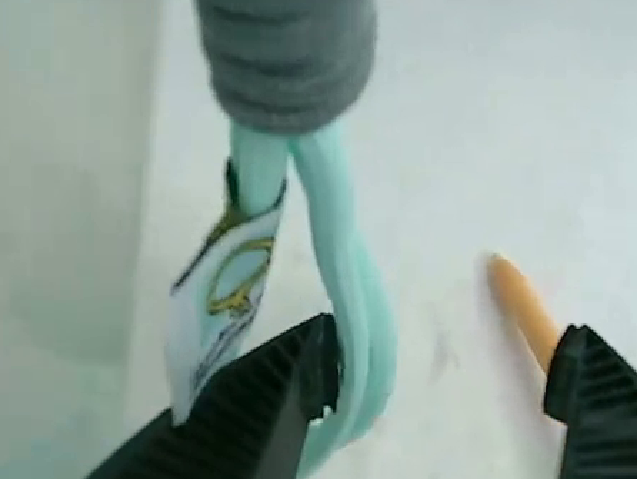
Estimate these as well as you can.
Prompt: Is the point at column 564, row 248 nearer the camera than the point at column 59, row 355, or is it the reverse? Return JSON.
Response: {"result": "point at column 59, row 355"}

